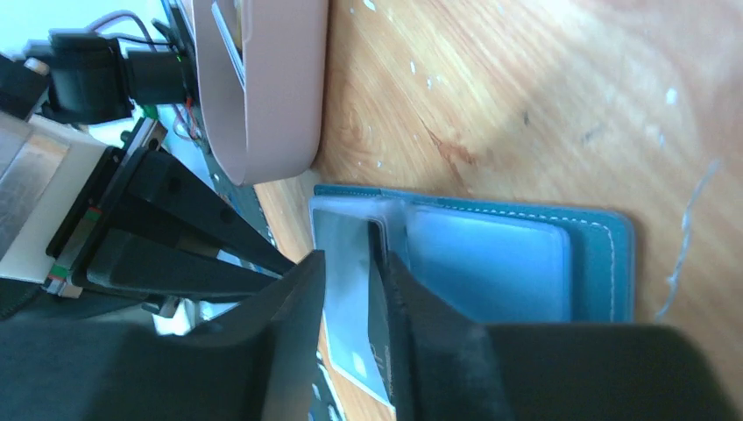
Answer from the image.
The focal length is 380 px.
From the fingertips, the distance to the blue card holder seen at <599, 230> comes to 86mm.
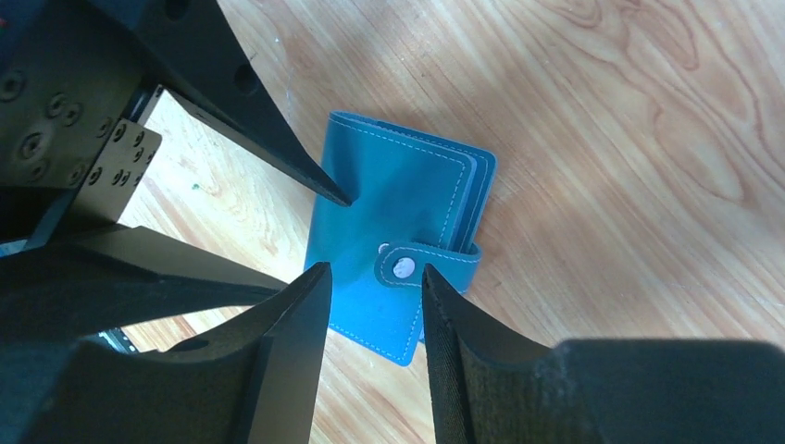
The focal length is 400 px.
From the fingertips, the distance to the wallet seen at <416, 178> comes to 44mm.
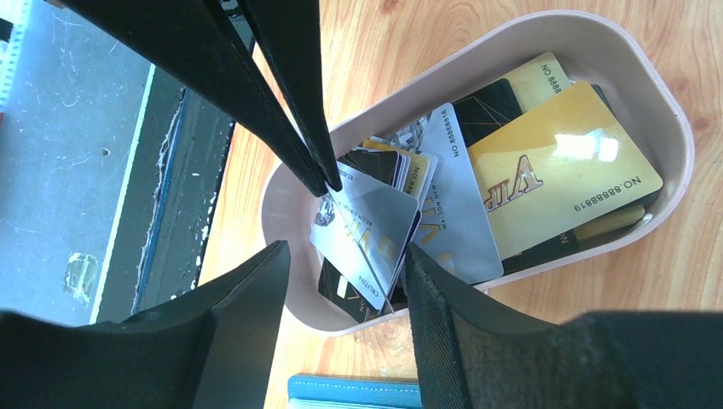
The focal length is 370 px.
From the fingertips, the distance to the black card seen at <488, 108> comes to 97mm.
